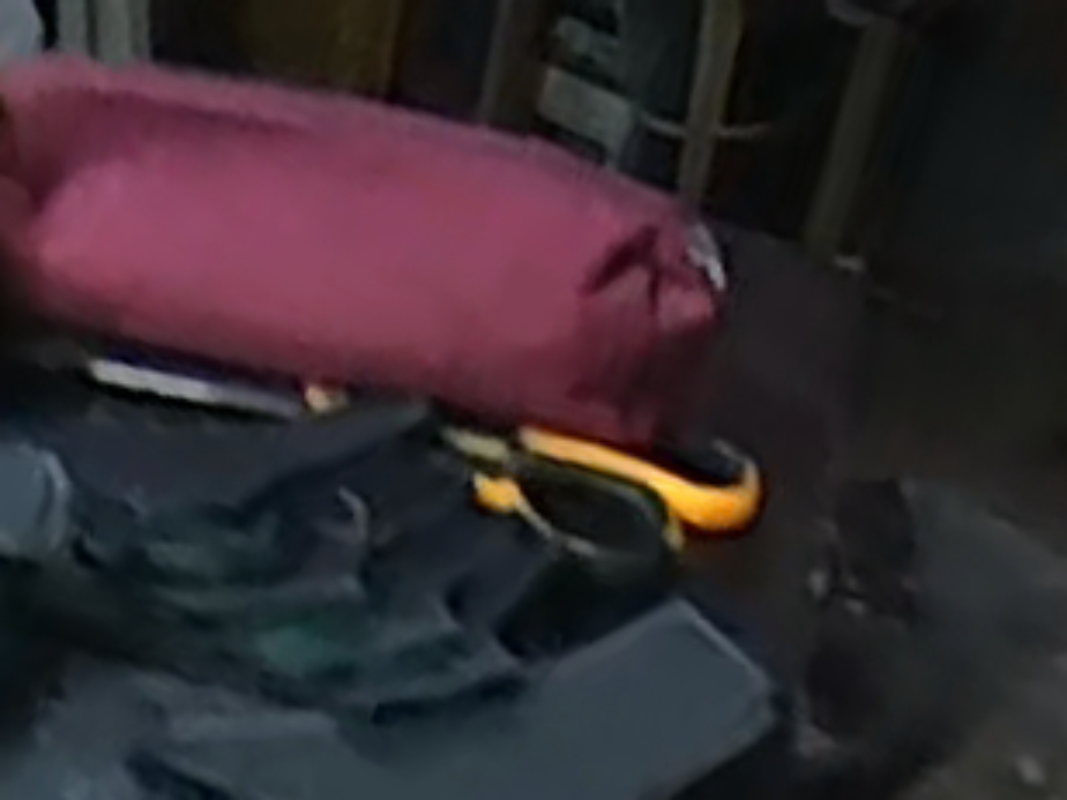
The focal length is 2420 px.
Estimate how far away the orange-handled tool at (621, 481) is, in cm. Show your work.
Edges: (470, 484), (762, 505)
Physical size parallel to the image plane ≈ 8.2 cm
Size in pixels = √((762 - 470)² + (505 - 484)²) = 293 px
Distance from the camera = focal length · physical size / size in pixels = 2420 · 8.2 / 293 = 67.7 cm
